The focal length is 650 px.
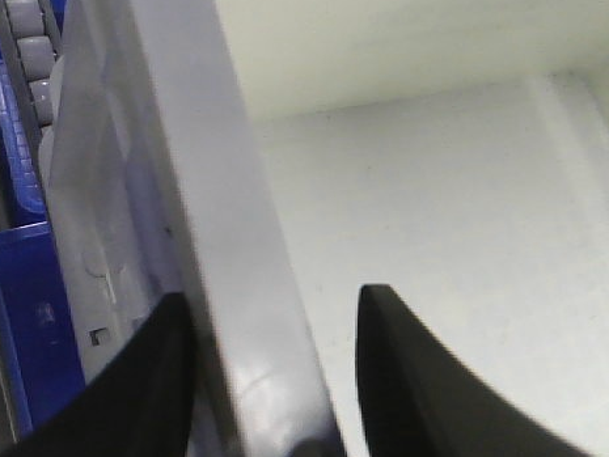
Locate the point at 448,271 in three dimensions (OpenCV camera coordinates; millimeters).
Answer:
(80, 24, 367)

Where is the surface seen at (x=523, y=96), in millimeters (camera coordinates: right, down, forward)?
(144, -87, 427)

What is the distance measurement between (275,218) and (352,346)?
0.244 meters

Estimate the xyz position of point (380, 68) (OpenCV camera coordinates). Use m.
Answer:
(0.039, -0.082, 0.328)

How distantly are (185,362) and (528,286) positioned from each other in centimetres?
33.2

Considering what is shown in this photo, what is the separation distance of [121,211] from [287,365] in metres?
0.087

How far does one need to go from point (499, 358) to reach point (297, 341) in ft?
0.955

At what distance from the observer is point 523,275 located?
0.388m

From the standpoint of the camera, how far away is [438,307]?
358 millimetres

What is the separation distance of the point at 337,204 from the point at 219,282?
254mm

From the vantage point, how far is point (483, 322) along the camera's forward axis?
0.368m

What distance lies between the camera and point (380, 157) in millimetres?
369

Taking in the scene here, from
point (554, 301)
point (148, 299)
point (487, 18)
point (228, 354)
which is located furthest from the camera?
point (554, 301)

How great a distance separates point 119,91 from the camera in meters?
0.129

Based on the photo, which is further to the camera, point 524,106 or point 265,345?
point 524,106

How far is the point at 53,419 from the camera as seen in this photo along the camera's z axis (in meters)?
0.078

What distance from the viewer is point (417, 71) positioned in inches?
13.85

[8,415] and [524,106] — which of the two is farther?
[524,106]

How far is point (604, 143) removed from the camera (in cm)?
44.7

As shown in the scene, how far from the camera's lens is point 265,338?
0.099 meters

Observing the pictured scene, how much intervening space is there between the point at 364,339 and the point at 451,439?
0.096 feet

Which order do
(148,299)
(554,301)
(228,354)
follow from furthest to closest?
(554,301), (148,299), (228,354)

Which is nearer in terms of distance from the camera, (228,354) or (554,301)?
(228,354)
